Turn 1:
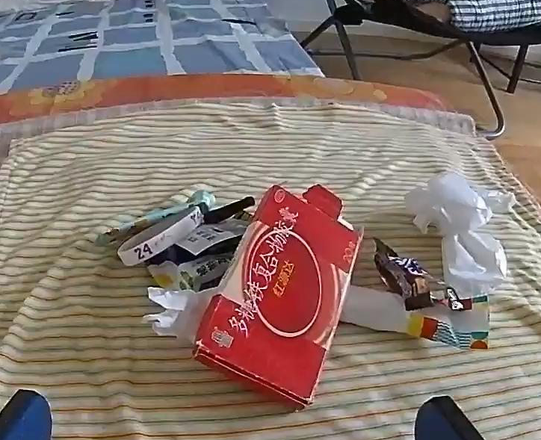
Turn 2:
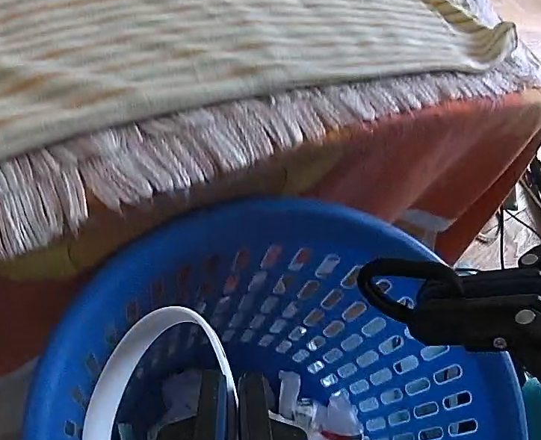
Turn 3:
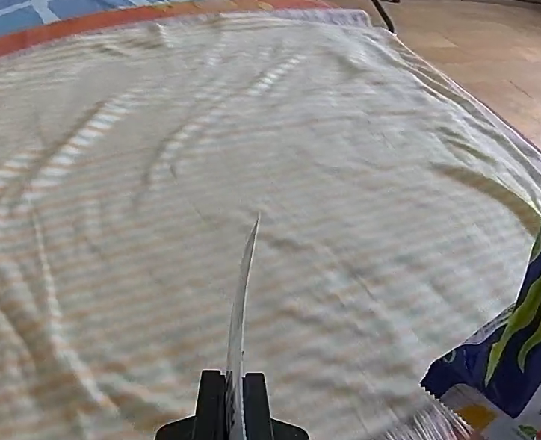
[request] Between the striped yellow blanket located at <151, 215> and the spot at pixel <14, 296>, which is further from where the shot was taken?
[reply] striped yellow blanket located at <151, 215>
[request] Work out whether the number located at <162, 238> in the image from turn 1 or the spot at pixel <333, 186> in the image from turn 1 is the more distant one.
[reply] spot at pixel <333, 186> in the image from turn 1
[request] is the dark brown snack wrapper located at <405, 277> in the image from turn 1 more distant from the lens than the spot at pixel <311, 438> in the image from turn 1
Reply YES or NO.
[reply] YES
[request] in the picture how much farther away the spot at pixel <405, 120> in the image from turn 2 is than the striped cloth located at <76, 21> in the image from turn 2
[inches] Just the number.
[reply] 1.8
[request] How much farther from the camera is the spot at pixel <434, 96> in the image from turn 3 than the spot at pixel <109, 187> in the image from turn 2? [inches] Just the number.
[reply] 12.3
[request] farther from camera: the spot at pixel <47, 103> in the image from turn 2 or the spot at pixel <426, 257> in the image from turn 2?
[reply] spot at pixel <426, 257> in the image from turn 2
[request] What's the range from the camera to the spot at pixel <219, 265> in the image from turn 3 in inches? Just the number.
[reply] 10.4
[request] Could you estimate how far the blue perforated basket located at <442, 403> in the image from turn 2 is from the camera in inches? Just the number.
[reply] 10.4
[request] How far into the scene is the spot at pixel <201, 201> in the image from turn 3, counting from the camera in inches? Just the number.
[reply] 11.9
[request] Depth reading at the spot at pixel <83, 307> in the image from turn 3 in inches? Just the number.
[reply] 9.2
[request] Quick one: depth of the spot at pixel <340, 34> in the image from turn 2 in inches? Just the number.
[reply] 9.5
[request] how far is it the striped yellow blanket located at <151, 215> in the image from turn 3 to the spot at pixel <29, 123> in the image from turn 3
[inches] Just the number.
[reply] 6.4
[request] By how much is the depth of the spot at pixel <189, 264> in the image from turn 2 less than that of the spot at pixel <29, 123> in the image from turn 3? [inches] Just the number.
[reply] 4.4
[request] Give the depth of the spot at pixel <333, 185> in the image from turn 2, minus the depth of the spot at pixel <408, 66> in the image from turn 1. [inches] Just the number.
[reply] -57.2
